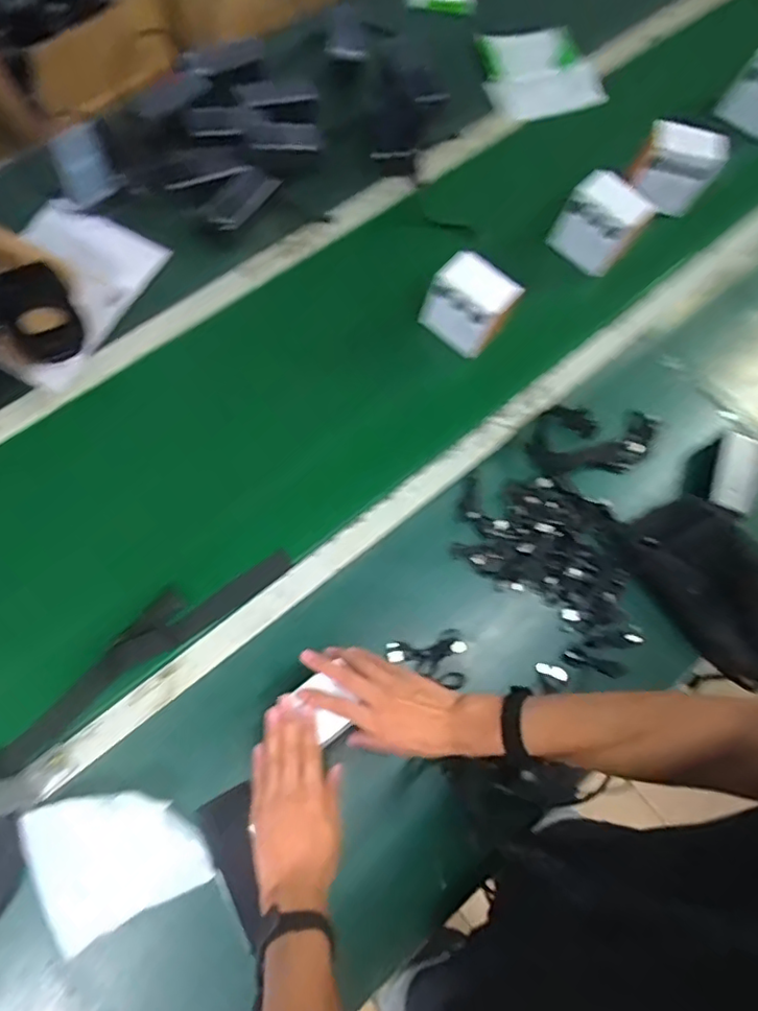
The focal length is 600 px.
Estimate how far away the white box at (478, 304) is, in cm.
89.7
